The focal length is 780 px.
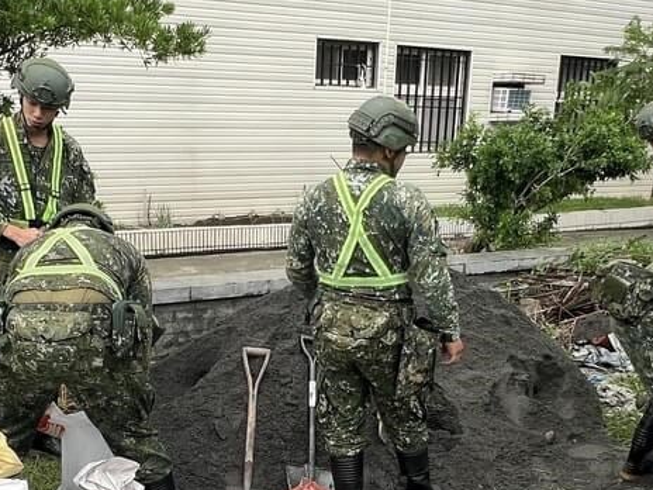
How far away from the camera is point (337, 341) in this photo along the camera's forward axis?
3378 mm

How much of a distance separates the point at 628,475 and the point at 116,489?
8.54 ft

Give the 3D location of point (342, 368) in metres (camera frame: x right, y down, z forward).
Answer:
(0.08, 0.56, 3.48)

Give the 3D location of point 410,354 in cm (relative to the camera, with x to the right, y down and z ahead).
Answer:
(38, 49, 346)

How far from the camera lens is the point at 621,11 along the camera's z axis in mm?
13194

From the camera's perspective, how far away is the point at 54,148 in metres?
3.80

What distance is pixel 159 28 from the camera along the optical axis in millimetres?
4430

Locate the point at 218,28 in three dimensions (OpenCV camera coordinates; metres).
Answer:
(-1.33, -2.72, 10.11)

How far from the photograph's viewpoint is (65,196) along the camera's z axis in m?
3.86

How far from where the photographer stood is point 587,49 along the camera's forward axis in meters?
13.1

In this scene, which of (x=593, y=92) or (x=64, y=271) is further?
(x=593, y=92)

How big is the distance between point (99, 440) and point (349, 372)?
111cm

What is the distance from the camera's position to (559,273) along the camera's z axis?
261 inches

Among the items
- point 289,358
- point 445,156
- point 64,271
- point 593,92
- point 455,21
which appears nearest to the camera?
point 64,271

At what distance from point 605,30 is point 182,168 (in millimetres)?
7722

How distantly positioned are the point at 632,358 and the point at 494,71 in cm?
910

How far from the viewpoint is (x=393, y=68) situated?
11453 millimetres

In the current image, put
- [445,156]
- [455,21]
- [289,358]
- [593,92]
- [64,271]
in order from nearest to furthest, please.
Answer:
[64,271] < [289,358] < [445,156] < [593,92] < [455,21]

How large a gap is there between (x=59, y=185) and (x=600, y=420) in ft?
11.0

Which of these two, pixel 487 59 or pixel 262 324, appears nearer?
pixel 262 324

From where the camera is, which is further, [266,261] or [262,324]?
[266,261]

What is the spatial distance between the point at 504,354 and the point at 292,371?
1.39m

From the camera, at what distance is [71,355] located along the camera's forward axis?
9.69ft
